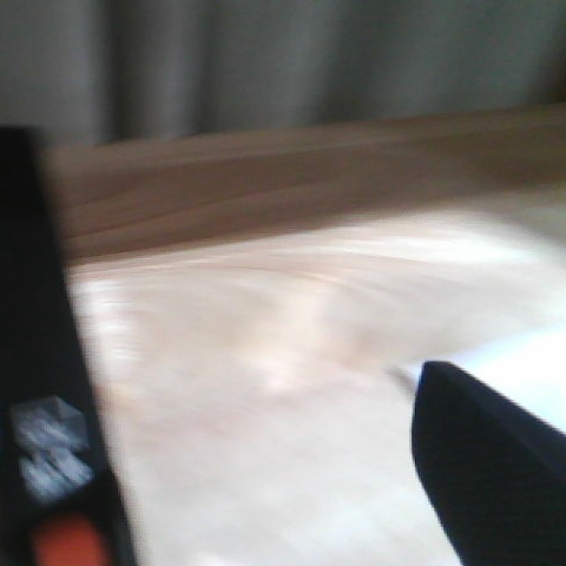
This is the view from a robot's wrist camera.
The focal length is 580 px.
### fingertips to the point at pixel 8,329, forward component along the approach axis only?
0.056 meters

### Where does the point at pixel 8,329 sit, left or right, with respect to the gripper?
left

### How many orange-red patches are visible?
There is one orange-red patch.

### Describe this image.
A blurry close-up of a brightly lit, pale wooden-looking surface with a raised wooden edge, grey curtain-like folds behind it, and dark shapes at the left and lower right.

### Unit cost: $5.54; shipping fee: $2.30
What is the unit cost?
The unit cost is $5.54.

